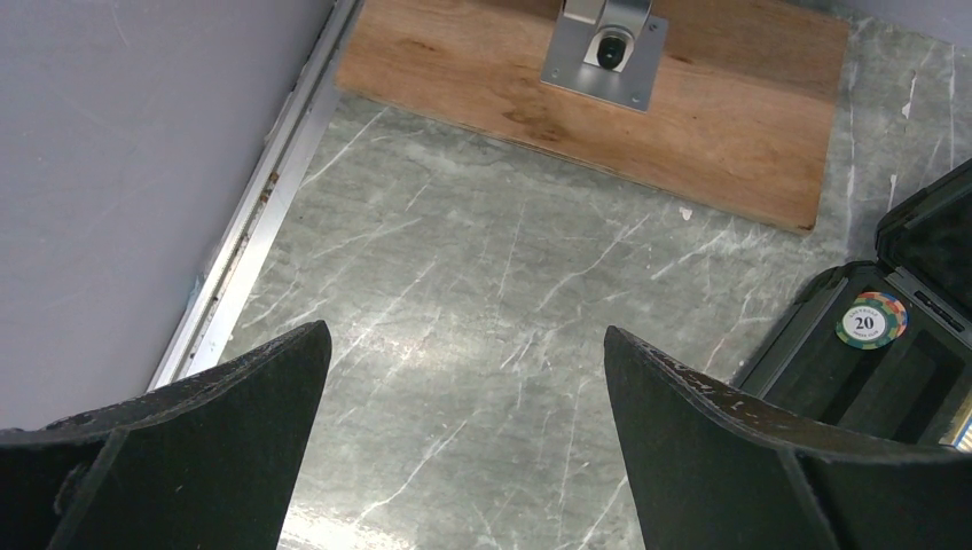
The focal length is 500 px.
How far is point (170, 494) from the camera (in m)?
0.07
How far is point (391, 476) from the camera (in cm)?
38.0
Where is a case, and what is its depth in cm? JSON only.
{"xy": [888, 392], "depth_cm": 37.7}
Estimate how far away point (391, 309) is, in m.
0.41
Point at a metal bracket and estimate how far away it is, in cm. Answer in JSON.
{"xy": [602, 62], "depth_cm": 40.8}
